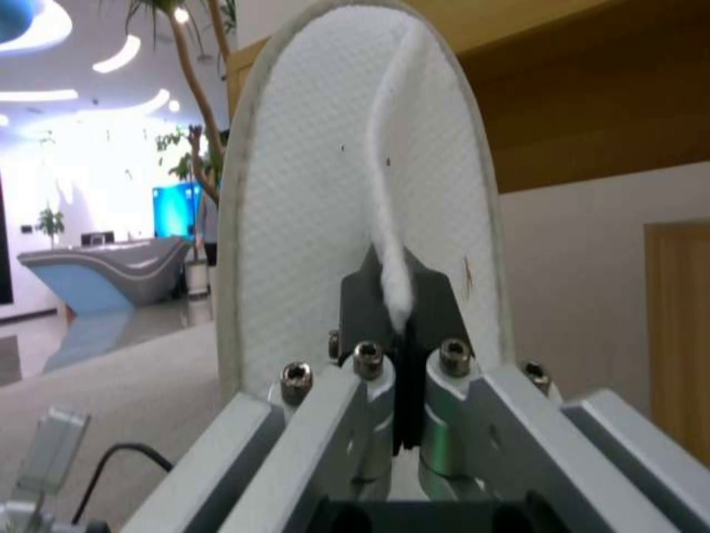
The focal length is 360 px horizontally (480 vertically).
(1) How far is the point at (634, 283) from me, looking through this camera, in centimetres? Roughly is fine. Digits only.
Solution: 95
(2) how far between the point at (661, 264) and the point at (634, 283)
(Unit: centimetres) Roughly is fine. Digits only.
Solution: 38
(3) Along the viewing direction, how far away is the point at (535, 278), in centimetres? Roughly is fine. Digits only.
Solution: 106
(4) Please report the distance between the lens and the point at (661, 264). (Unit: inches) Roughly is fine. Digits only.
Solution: 25
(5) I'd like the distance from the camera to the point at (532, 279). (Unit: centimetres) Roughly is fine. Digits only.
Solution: 106
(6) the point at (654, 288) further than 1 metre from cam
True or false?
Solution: false
